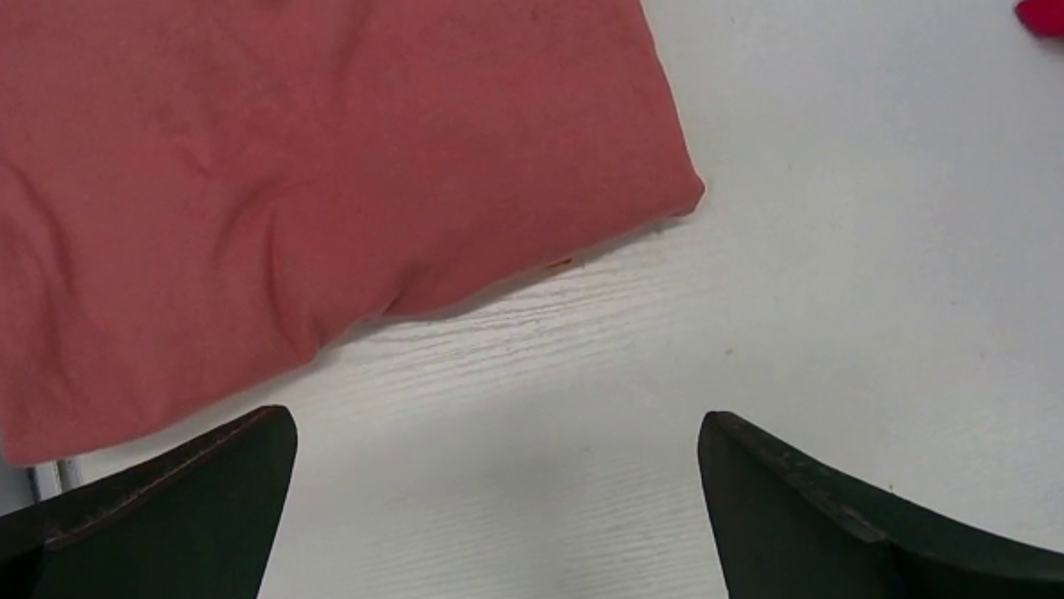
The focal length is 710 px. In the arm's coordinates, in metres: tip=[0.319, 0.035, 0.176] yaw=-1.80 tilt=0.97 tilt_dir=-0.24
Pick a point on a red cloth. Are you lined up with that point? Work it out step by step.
Red cloth: at (253, 127)
Where the gripper would land if lowered straight down: (506, 414)
Error right in the picture ≈ -0.102 m
Error up in the picture ≈ 0.114 m
Picture right, in the arm's axes = (cos(yaw), sin(yaw)) = (cos(-1.80), sin(-1.80)) = (-0.227, -0.974)
Picture up, in the arm's axes = (-sin(yaw), cos(yaw)) = (0.974, -0.227)
Move = error right × picture right + error up × picture up = -0.102 × (-0.227, -0.974) + 0.114 × (0.974, -0.227) = (0.134, 0.073) m
Target = tip + move = (0.319, 0.035) + (0.134, 0.073) = (0.453, 0.108) m
Length of the move = √(0.134² + 0.073²) = 0.153 m
Lined up (within 0.02 m)? 0.153 ≥ 0.02, so no
